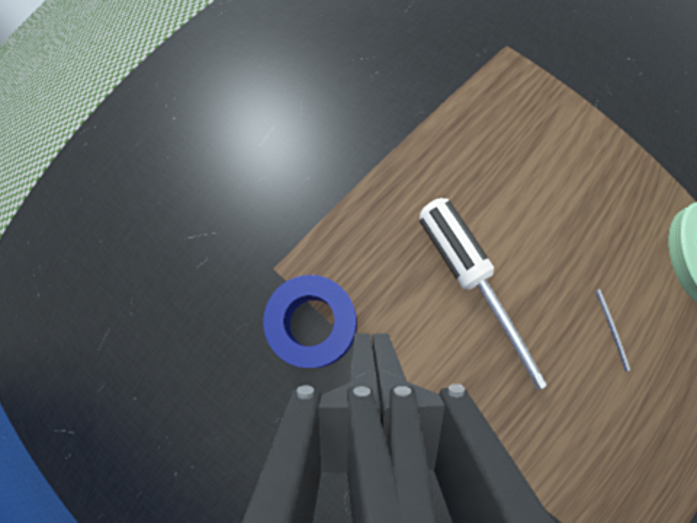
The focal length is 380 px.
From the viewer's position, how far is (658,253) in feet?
0.78

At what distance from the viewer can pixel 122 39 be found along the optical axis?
1724mm

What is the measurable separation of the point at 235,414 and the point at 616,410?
27.1 centimetres

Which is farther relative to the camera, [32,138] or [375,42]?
[32,138]

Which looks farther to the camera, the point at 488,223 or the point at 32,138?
the point at 32,138

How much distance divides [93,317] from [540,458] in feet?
1.17

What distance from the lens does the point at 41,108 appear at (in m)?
1.65

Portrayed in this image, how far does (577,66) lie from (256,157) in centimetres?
32.4

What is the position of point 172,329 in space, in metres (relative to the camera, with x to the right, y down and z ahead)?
(-0.129, 0.049, 0.252)

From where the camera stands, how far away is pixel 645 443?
0.20 meters

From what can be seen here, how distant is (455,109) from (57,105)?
240.3 centimetres

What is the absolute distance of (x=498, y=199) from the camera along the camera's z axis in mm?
260

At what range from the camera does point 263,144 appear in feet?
0.95

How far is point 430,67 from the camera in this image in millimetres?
300

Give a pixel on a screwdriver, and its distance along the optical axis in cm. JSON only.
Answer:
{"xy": [472, 269], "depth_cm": 22.3}

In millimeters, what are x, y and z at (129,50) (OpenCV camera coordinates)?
(-1262, -1219, 1678)

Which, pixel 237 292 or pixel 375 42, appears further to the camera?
pixel 375 42

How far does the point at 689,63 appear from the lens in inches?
11.61
